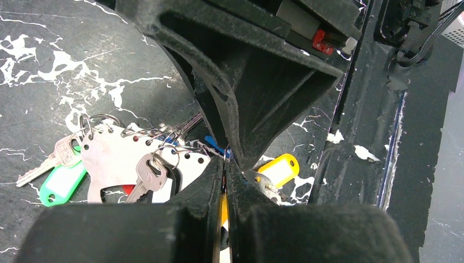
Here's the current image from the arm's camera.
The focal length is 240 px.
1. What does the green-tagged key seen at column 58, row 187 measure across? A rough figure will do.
Around 22 millimetres
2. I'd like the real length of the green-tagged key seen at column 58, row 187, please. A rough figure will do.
Around 33 millimetres
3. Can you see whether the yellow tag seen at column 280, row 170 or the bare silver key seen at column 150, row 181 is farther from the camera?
The yellow tag
